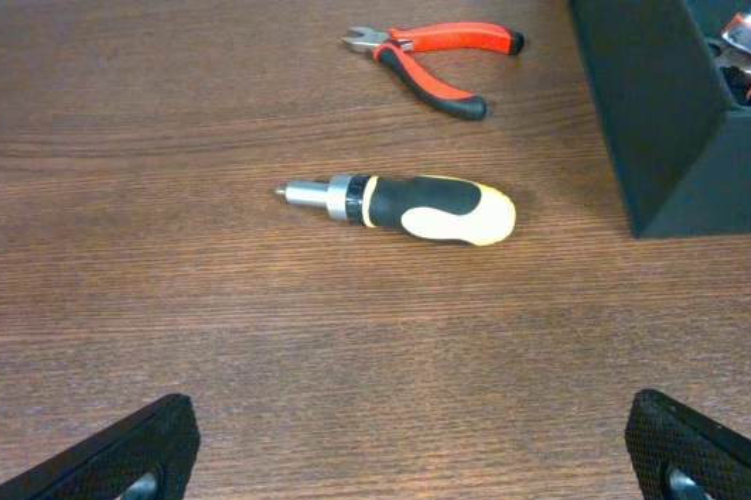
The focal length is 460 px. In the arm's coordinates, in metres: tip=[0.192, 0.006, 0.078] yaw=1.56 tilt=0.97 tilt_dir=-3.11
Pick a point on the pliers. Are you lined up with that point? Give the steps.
Pliers: at (447, 36)
Going straight down, the gripper lands at: (429, 461)
Offset right in the image ≈ 0.013 m
Offset up in the image ≈ 0.237 m
Image right, in the arm's axes = (cos(yaw), sin(yaw)) = (cos(1.56), sin(1.56)) = (0.011, 1.000)
Image up, in the arm's axes = (-sin(yaw), cos(yaw)) = (-1.000, 0.011)
Move = offset right · image right + offset up · image up = 0.013 · (0.011, 1.000) + 0.237 · (-1.000, 0.011) = (-0.237, 0.016) m
New position = tip + move = (0.192, 0.006) + (-0.237, 0.016) = (-0.045, 0.022) m
Distance to move = √((-0.237)² + 0.016²) = 0.238 m
Lined up (within 0.02 m)? 0.238 ≥ 0.02, so no
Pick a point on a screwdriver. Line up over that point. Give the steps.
Screwdriver: at (444, 209)
Going straight down, the gripper lands at: (429, 461)
Offset right in the image ≈ 0.008 m
Offset up in the image ≈ 0.096 m
Image right, in the arm's axes = (cos(yaw), sin(yaw)) = (cos(1.56), sin(1.56)) = (0.011, 1.000)
Image up, in the arm's axes = (-sin(yaw), cos(yaw)) = (-1.000, 0.011)
Move = offset right · image right + offset up · image up = 0.008 · (0.011, 1.000) + 0.096 · (-1.000, 0.011) = (-0.096, 0.009) m
New position = tip + move = (0.192, 0.006) + (-0.096, 0.009) = (0.096, 0.015) m
Distance to move = √((-0.096)² + 0.009²) = 0.096 m
Lined up before the move (within 0.02 m)? 0.096 ≥ 0.02, so no
